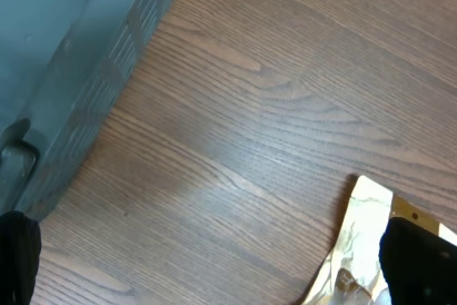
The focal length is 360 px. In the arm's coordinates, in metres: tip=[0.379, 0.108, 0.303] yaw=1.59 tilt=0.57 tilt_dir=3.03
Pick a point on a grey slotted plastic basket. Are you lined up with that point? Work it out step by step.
Grey slotted plastic basket: pixel (7, 11)
Going straight down, the gripper lands at: (183, 165)
Offset right in the picture ≈ -0.199 m
Offset up in the picture ≈ 0.168 m
Picture right, in the arm's axes = (cos(yaw), sin(yaw)) = (cos(1.59), sin(1.59)) = (-0.019, 1.000)
Picture up, in the arm's axes = (-sin(yaw), cos(yaw)) = (-1.000, -0.019)
Move = offset right × picture right + offset up × picture up = -0.199 × (-0.019, 1.000) + 0.168 × (-1.000, -0.019) = (-0.164, -0.202) m
New position = tip + move = (0.379, 0.108) + (-0.164, -0.202) = (0.215, -0.094) m
Length of the move = √((-0.164)² + (-0.202)²) = 0.260 m
Lined up (within 0.02 m)? 0.260 ≥ 0.02, so no
